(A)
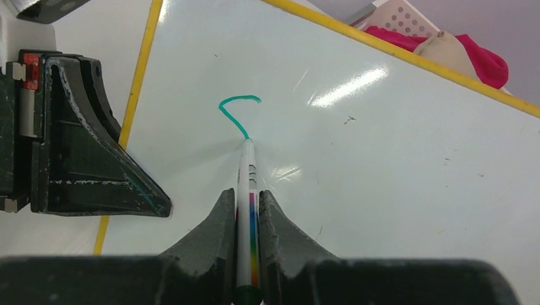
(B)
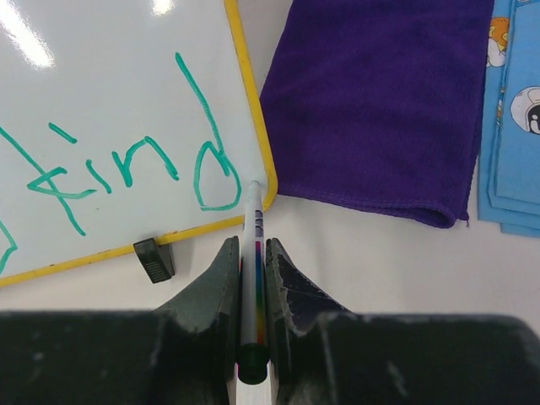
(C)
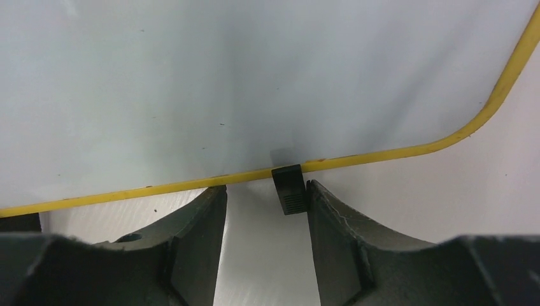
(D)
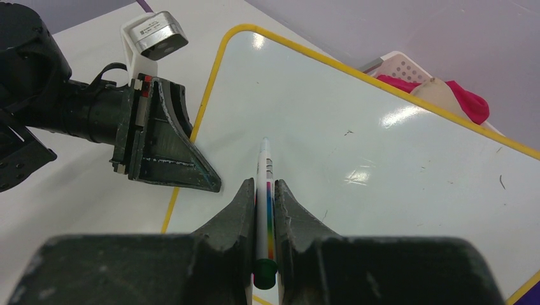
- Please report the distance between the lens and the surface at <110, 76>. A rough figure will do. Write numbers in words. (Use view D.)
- Nineteen inches.
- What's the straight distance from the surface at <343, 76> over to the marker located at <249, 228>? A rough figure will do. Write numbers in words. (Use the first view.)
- Four inches.
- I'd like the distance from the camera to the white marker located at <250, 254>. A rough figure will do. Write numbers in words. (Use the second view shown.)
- Five inches.
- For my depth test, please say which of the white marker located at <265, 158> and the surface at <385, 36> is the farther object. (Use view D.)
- The surface at <385, 36>.
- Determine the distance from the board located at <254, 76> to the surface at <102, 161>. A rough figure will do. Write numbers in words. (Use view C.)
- Four inches.
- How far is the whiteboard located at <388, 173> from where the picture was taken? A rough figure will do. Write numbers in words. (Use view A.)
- Eight inches.
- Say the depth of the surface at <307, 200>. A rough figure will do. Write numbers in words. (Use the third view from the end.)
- Ten inches.
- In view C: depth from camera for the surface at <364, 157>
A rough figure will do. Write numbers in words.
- Six inches.
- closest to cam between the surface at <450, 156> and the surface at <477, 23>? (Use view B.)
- The surface at <450, 156>.
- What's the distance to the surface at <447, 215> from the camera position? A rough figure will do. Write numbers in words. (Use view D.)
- Nine inches.
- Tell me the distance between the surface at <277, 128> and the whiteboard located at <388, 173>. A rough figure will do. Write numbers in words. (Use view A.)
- Three inches.
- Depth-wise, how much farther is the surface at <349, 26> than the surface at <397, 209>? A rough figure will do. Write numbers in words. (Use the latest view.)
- Fourteen inches.
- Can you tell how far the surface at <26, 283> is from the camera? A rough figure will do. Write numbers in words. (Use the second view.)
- Ten inches.
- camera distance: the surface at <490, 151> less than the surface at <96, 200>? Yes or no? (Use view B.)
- No.
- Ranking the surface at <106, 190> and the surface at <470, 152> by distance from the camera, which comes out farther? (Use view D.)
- The surface at <106, 190>.
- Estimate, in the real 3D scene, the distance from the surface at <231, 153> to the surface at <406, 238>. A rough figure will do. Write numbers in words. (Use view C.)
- Four inches.
